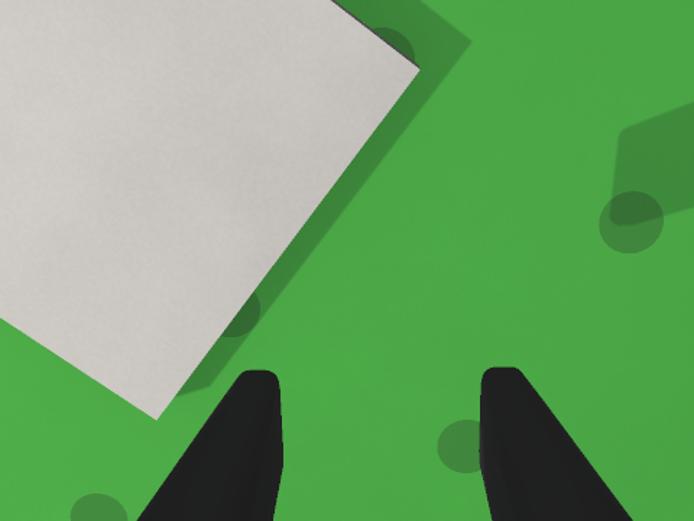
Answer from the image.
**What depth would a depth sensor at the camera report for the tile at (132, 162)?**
It's roughly 6.4in from the lens.

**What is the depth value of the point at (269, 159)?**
Looks like 6.4in.

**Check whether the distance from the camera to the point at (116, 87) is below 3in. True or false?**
false

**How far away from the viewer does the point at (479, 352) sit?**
About 7.1in from the camera.

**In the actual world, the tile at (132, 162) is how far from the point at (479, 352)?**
The distance is about 2.9in.

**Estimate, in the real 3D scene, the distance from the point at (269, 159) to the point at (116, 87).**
1.1in

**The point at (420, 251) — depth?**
Somewhere near 6.9in.

